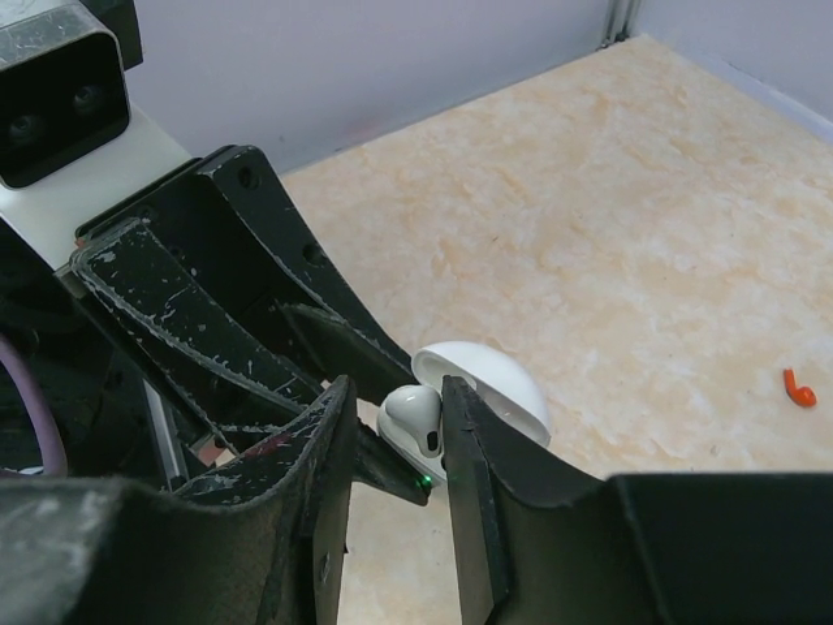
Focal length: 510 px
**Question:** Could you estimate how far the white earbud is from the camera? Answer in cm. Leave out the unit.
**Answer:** 14.6

